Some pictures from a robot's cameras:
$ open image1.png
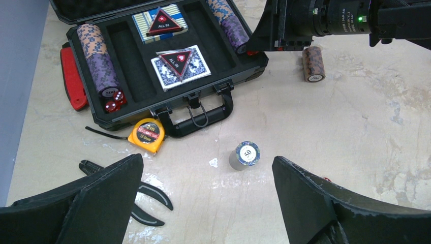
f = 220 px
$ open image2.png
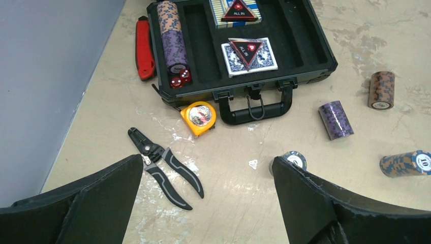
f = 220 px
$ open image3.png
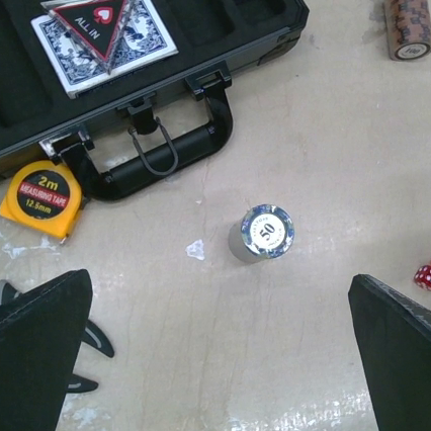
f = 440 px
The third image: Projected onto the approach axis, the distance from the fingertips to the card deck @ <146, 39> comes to twenty-four centimetres.
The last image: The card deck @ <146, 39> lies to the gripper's left.
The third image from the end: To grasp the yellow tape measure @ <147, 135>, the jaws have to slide left.
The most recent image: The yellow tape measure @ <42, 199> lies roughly twenty-five centimetres from the fingertips.
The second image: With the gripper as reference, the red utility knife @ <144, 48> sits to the left.
